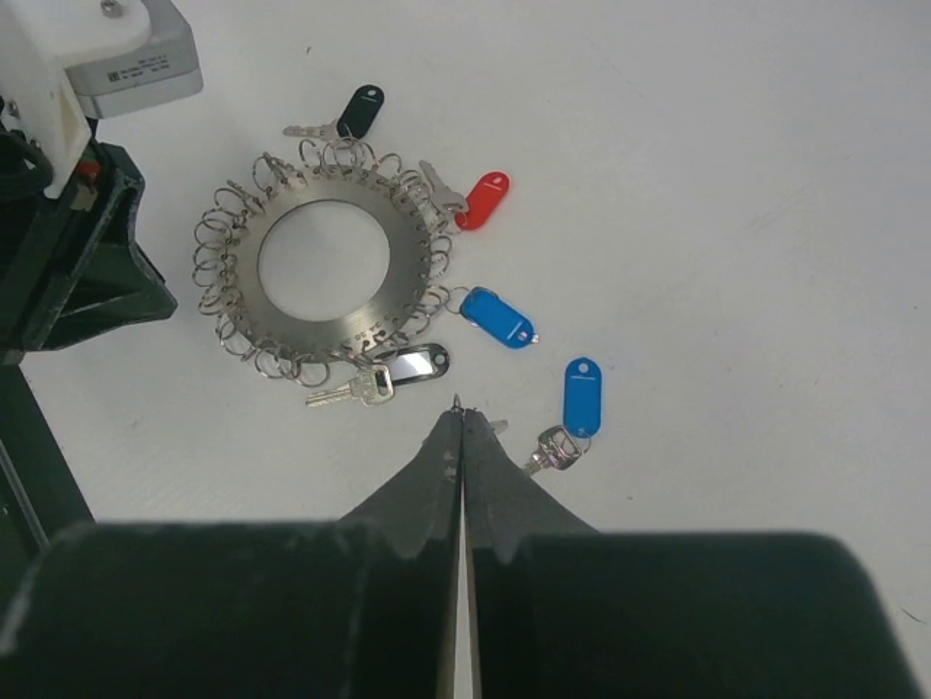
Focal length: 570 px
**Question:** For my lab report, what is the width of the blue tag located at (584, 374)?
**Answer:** About 0.022 m

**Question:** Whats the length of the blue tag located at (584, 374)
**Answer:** About 0.049 m

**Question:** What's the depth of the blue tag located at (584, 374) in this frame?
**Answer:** About 0.343 m

